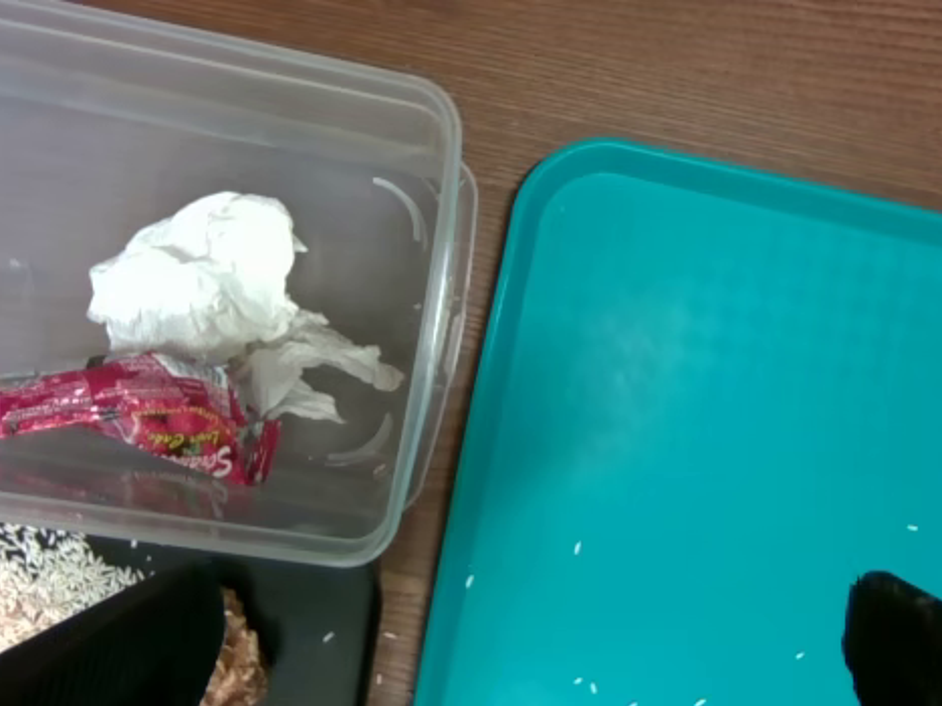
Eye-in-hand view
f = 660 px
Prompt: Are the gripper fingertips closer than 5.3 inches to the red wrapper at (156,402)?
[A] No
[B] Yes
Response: A

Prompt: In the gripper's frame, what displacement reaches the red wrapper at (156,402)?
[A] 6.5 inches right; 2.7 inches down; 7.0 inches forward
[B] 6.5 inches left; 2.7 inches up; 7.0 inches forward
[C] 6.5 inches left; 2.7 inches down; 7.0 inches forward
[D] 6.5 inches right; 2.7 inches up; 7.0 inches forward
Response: C

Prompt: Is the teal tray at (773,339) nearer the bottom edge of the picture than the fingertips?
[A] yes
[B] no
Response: B

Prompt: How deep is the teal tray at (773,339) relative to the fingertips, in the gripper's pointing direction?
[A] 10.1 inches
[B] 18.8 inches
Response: A

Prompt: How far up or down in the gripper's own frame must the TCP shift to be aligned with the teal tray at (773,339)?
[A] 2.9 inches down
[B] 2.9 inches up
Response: A

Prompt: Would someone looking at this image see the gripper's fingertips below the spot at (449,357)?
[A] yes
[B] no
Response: A

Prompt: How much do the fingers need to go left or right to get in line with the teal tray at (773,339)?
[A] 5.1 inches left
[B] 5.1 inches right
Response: B

